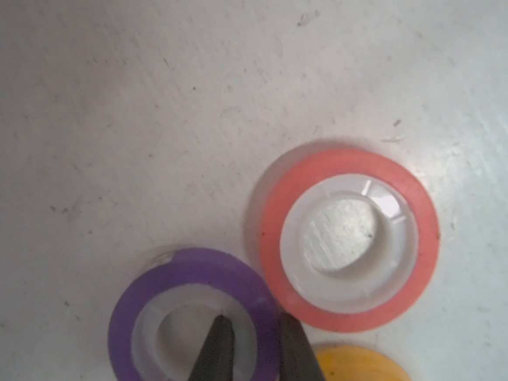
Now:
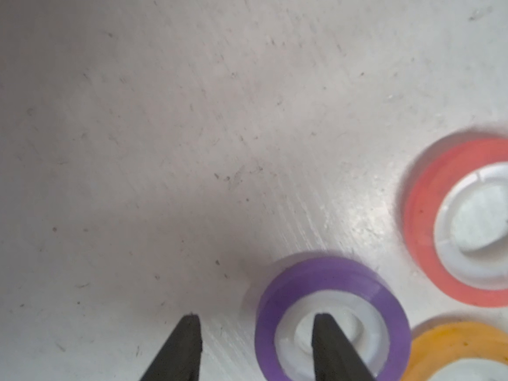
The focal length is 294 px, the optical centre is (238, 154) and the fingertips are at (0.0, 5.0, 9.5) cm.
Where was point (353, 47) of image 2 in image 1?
[180, 60]
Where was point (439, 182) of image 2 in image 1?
[282, 199]
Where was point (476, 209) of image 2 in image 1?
[332, 225]
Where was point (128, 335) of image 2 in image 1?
out of view
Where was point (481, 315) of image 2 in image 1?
[354, 340]
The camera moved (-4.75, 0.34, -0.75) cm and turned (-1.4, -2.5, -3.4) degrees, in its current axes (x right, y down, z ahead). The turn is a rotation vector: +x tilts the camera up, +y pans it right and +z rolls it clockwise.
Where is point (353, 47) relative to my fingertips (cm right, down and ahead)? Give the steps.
Match in image 1: (180, 60)
Lens distortion: small
Corrected for the turn = (180, 60) rotated by (1.4, 2.5, 3.4) degrees = (199, 50)
Parallax in x = 199 - 353 = -154 px
Pixels from centre = 199 - 238 = -39 px
Depth = (focal length * move right - pixels from centre * move ahead) / parallax = (294 * (-4.75) - (-39) * (-0.75)) / (-154) = (-1396.5 - 29.25) / (-154) = -1425.75 / (-154) = 9.3 cm
Right of the camera ≈ 3.6 cm
Down from the camera ≈ -3.2 cm
From the fingertips = (right, down, depth) - fingertips = (3.6, -3.2, 9.3) - (0.0, 5.0, 9.5) = (3.6, -8.2, -0.2) cm
If I closed now, would that point be between the fingertips? no
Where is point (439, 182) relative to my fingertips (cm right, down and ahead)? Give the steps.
Match in image 1: (282, 199)
Lens distortion: small
Corrected for the turn = (282, 199) rotated by (1.4, 2.5, 3.4) degrees = (292, 195)
Parallax in x = 292 - 439 = -147 px
Pixels from centre = 292 - 238 = 54 px
Depth = (focal length * move right - pixels from centre * move ahead) / parallax = (294 * (-4.75) - 54 * (-0.75)) / (-147) = (-1396.5 - (-40.5)) / (-147) = -1356 / (-147) = 9.2 cm
Right of the camera = (x - centre x) * depth / focal length = (439 - 238) * 9.2 / 294 = 6.3 cm
Down from the camera = (y - centre y) * depth / focal length = (182 - 154) * 9.2 / 294 = 0.9 cm
From the fingertips = (right, down, depth) - fingertips = (6.3, 0.9, 9.2) - (0.0, 5.0, 9.5) = (6.3, -4.1, -0.3) cm
If I closed now, would that point be between the fingertips? no
